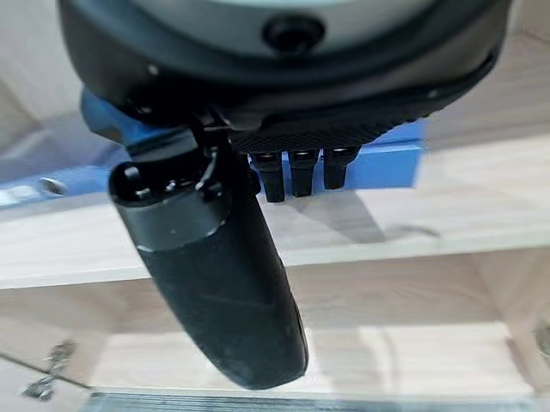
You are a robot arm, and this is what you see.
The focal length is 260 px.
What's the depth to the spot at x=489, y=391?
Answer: 34 cm
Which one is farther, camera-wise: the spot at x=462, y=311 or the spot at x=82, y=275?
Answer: the spot at x=462, y=311
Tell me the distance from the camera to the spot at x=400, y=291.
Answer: 45 cm
